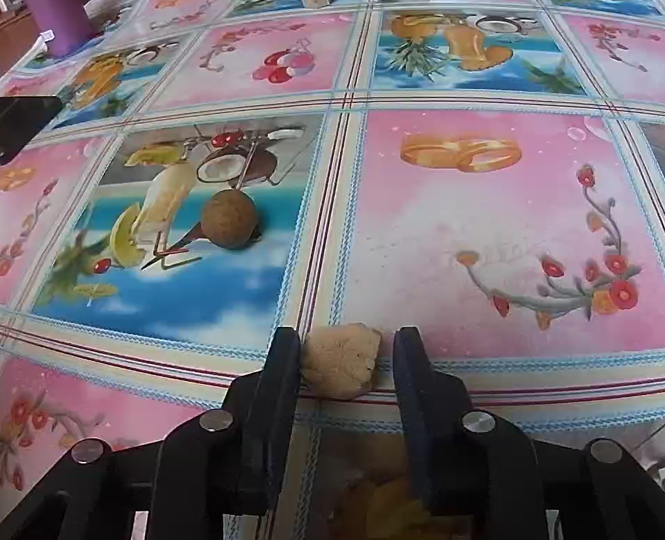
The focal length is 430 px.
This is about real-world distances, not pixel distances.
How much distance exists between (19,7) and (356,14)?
1.521 meters

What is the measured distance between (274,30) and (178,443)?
30.6 cm

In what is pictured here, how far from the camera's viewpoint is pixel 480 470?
6.8 centimetres

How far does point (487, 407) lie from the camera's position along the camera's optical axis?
0.116 metres

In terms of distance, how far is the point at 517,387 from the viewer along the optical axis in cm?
11.8

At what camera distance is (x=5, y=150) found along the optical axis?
25.1 cm

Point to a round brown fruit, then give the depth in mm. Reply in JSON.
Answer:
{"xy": [228, 219], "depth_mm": 152}

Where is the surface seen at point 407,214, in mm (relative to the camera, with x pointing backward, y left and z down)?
(-163, -29, -21)

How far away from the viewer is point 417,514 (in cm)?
10.2

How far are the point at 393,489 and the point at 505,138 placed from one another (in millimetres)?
154

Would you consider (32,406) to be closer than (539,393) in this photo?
No

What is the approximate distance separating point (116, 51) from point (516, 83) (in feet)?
1.165

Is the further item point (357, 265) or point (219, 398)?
point (357, 265)

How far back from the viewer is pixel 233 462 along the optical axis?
2.91 inches

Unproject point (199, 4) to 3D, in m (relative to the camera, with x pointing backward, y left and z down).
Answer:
(-0.375, 0.144, -0.277)

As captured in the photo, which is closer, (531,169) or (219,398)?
(219,398)

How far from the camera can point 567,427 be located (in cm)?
10.7

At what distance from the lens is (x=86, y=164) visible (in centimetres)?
22.3
